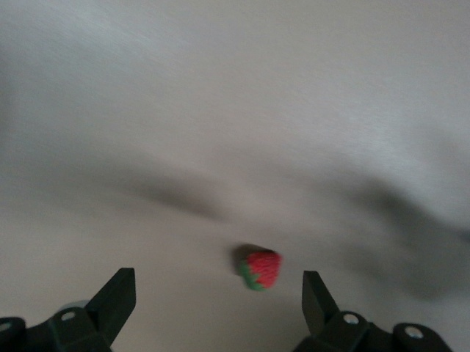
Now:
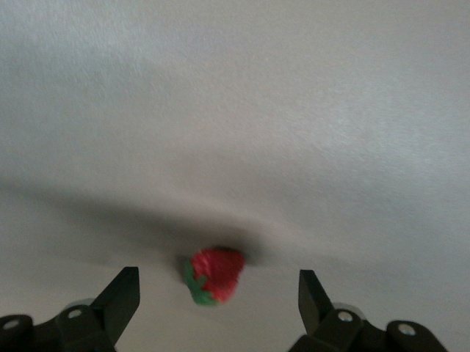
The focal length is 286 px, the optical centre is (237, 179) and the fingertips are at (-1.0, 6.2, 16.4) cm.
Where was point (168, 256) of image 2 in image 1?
[227, 253]
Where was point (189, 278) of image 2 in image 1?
[244, 271]
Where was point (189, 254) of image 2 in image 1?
[242, 252]
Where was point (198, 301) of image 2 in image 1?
[250, 286]
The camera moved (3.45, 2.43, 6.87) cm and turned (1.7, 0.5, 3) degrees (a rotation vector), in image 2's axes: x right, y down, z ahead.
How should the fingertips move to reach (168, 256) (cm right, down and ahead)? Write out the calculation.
Same point in image 1: (227, 253)
Lens distortion: small
With the camera's turn undone = (227, 253) rotated by (-1.7, -0.5, -3) degrees = (229, 263)
Parallax in x = 229 - 168 = 61 px
Pixels from centre = 229 - 237 = -8 px
Depth = (focal length · move right - pixels from centre · move ahead) / parallax = (286 · 3.45 - (-8) · 6.87) / 61 = (986.7 - (-54.96)) / 61 = 1041.66 / 61 = 17.1 cm
Right of the camera = (x - centre x) · depth / focal length = (168 - 237) · 17.1 / 286 = -4.1 cm
Down from the camera = (y - centre y) · depth / focal length = (256 - 179) · 17.1 / 286 = 4.6 cm
Offset = (right, down, depth) - fingertips = (-4.1, 4.6, 17.1) - (-1.0, 6.2, 16.4) = (-3.1, -1.6, 0.7) cm
Would closing now pinch that exact spot? maybe
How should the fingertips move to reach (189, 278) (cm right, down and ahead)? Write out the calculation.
Same point in image 1: (244, 271)
Lens distortion: small
With the camera's turn undone = (244, 271) rotated by (-1.7, -0.5, -3) degrees = (247, 280)
Parallax in x = 247 - 189 = 58 px
Pixels from centre = 247 - 237 = 10 px
Depth = (focal length · move right - pixels from centre · move ahead) / parallax = (286 · 3.45 - 10 · 6.87) / 58 = (986.7 - 68.7) / 58 = 918 / 58 = 15.8 cm
Right of the camera = (x - centre x) · depth / focal length = (189 - 237) · 15.8 / 286 = -2.7 cm
Down from the camera = (y - centre y) · depth / focal length = (278 - 179) · 15.8 / 286 = 5.5 cm
Offset = (right, down, depth) - fingertips = (-2.7, 5.5, 15.8) - (-1.0, 6.2, 16.4) = (-1.7, -0.7, -0.6) cm
Would closing now pinch that exact spot? yes
